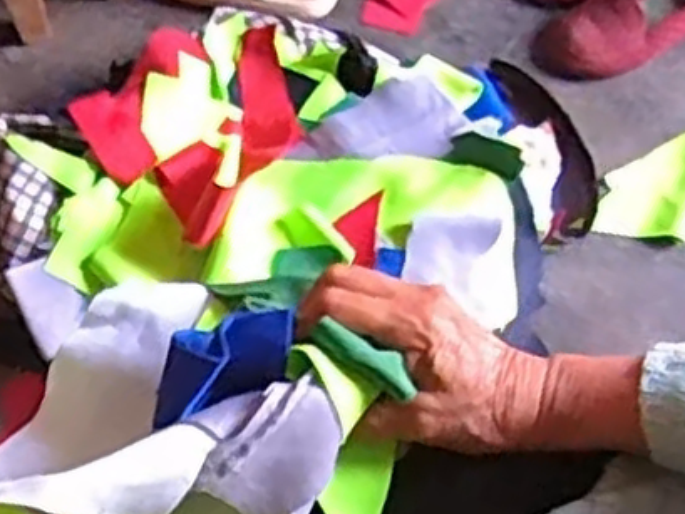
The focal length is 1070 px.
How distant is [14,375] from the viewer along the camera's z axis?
989mm

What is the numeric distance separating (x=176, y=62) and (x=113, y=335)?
1.730 feet

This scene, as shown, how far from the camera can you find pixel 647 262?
1.041m

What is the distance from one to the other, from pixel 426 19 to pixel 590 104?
0.652ft

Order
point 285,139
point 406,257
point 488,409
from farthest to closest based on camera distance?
1. point 285,139
2. point 406,257
3. point 488,409

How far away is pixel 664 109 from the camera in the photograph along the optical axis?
1.130 m

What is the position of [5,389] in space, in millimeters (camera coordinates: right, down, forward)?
(-314, 123, 982)

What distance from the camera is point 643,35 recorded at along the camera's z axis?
1149 mm

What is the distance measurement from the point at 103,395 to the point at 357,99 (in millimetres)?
557

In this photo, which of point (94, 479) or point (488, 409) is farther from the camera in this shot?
point (488, 409)

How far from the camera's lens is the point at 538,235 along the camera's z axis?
0.971m

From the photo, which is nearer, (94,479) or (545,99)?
(94,479)

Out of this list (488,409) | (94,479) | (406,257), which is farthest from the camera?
(406,257)

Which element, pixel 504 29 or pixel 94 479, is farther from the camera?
pixel 504 29

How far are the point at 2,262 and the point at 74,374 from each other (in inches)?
17.02

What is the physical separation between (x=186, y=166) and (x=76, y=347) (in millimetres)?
453

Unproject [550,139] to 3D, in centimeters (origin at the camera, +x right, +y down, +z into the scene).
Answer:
(20.1, -11.3, 104.3)

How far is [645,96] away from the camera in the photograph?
1133 mm

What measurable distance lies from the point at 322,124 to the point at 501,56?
0.253 metres

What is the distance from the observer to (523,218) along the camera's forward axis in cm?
96.6

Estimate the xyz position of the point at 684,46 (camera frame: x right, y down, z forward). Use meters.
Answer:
(0.365, -0.225, 1.158)

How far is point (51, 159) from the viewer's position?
0.942 m

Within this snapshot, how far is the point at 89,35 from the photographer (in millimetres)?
1131
